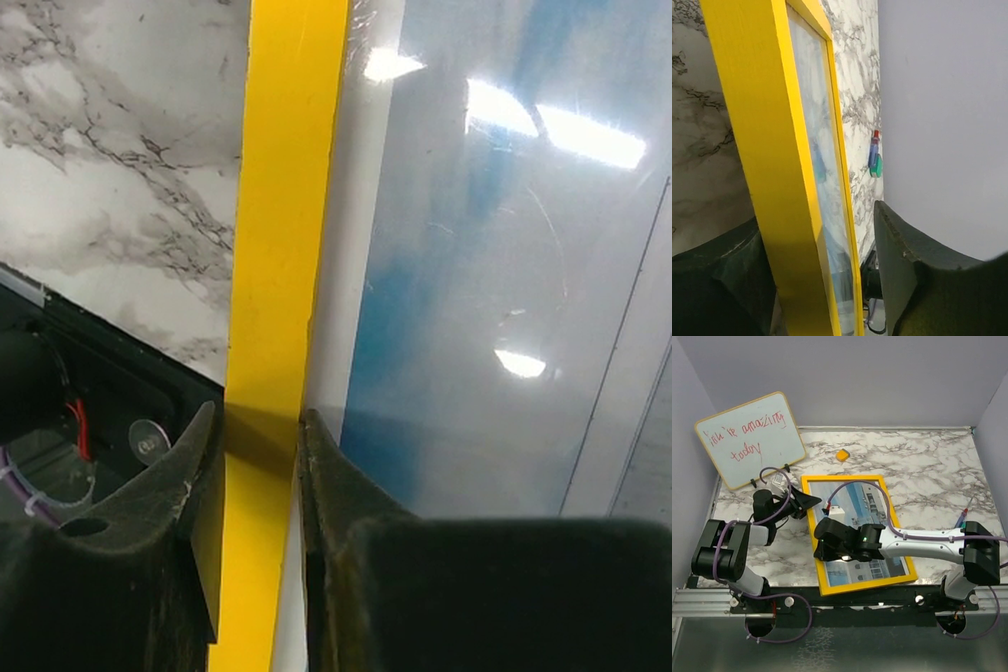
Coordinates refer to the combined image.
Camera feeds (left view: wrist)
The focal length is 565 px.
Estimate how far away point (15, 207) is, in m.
0.326
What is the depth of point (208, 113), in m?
0.252
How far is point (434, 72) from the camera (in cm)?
12.4
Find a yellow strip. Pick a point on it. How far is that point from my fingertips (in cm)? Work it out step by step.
Where the fingertips would meet: pixel (272, 423), depth ≈ 14.9 cm
Yellow strip: pixel (290, 172), depth ≈ 11.6 cm
Forward = object depth - fingertip depth = 11.6 - 14.9 = -3.3 cm
Right of the fingertips ≈ 0.5 cm
Down from the fingertips ≈ -5.6 cm
Total distance = sqrt(forward^2 + right^2 + down^2) = sqrt((-3.3)^2 + 0.5^2 + (-5.6)^2) = 6.5 cm
